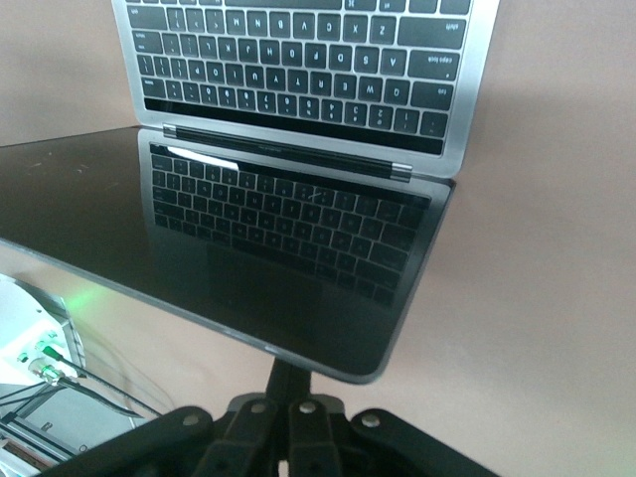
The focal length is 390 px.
Estimate how far from the lens the point at (595,461) is. Round it. Tell me briefly.
Answer:
Roughly 0.35 meters.
Can you measure the point at (596,216) to the point at (595,461)? Round it. Tell me briefly.
Answer:
0.25 meters
Depth reading at the point at (183,217)? Round it. Tell me briefly.
Answer:
The camera is 0.20 meters from the point at (183,217).
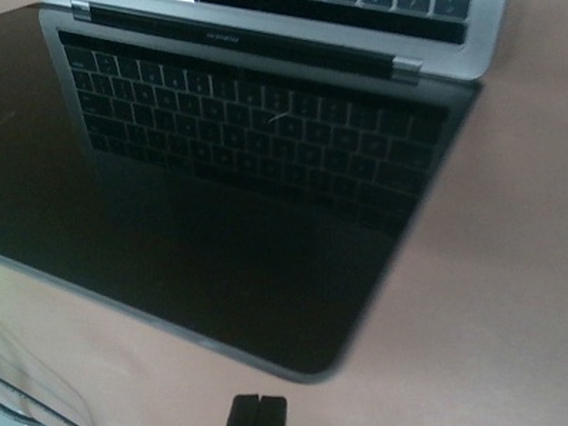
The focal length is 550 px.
Estimate how far from the lens the point at (241,413) is. Round it. Tell me briefly.
Answer:
Roughly 0.14 meters.
Can you measure the point at (554,56) to the point at (241,413)? Round it. Tell me briefly.
Answer:
0.22 meters
Depth reading at the point at (177,149)? Round it. Tell me briefly.
Answer:
The camera is 0.22 meters from the point at (177,149).
